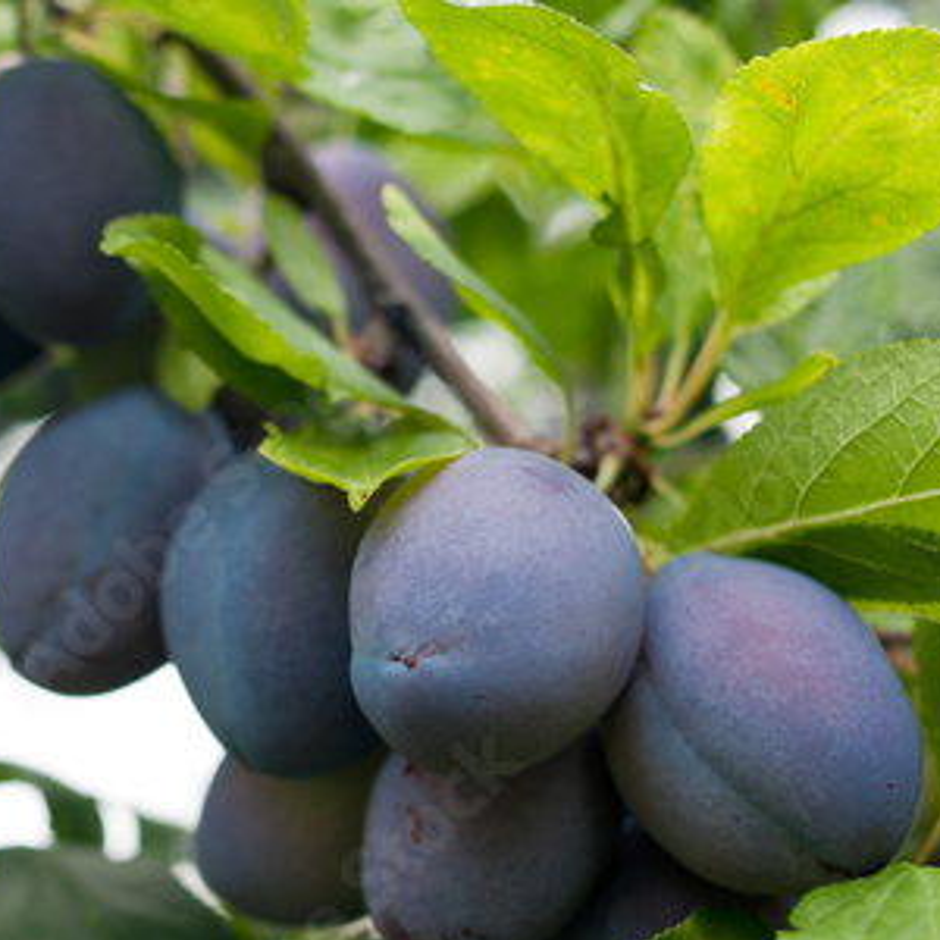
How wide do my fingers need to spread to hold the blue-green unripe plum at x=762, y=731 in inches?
1.4 inches
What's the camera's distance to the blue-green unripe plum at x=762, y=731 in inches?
10.7 inches
